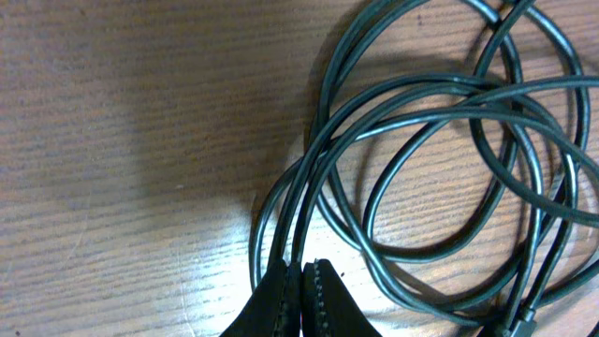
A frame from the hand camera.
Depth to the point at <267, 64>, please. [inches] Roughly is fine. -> 5 inches
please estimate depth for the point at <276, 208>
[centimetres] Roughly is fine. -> 13 centimetres
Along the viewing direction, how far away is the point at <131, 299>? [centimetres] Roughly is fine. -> 12 centimetres
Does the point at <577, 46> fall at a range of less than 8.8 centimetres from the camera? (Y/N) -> N
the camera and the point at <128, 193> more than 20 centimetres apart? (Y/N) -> N
